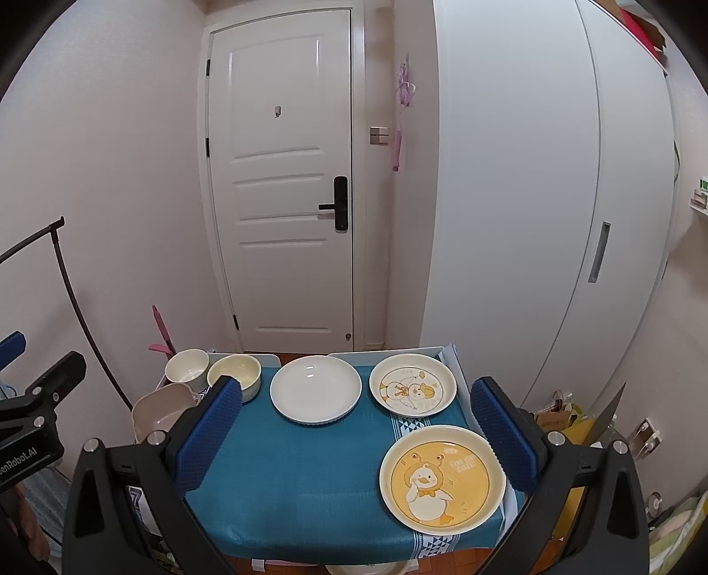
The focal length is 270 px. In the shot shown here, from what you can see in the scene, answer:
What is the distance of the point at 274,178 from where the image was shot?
1132 mm

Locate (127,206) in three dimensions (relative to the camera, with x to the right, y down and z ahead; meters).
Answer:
(-0.765, -0.289, 0.659)

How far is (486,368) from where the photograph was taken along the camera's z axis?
69.7cm

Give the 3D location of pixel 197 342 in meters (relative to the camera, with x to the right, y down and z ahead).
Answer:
(-0.766, 0.253, 1.178)

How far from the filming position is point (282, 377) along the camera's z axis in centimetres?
49.6

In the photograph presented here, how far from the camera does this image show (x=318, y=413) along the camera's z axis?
17.26 inches

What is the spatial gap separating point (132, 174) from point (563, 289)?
1.380 m

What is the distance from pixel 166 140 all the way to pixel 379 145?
916mm

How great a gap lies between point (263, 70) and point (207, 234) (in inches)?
33.95

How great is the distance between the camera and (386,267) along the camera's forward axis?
4.445 ft

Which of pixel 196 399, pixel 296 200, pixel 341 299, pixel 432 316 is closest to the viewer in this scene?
pixel 196 399

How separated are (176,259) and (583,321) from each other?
5.065 feet

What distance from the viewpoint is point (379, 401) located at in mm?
441

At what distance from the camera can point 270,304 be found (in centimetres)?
148.2

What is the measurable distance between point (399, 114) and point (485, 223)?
578 millimetres

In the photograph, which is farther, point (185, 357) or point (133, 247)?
point (133, 247)

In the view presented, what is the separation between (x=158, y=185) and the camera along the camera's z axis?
2.660 feet

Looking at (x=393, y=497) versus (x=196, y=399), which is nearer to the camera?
(x=393, y=497)

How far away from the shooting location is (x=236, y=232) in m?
1.270

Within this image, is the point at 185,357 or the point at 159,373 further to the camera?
the point at 159,373

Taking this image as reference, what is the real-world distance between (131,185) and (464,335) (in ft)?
3.780

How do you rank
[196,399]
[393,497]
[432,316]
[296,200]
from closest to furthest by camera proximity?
1. [393,497]
2. [196,399]
3. [432,316]
4. [296,200]

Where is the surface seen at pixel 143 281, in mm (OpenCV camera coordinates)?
(-768, -34, 786)
